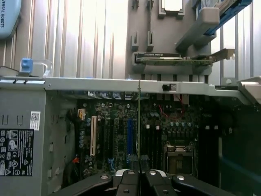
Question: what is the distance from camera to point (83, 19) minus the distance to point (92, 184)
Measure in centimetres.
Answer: approx. 32 centimetres

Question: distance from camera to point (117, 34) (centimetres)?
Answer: approx. 40 centimetres

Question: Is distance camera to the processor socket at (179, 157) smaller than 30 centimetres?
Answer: nope

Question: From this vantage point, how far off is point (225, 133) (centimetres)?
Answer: approx. 35 centimetres

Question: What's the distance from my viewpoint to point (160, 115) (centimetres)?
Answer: approx. 37 centimetres

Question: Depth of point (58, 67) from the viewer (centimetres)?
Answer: approx. 39 centimetres

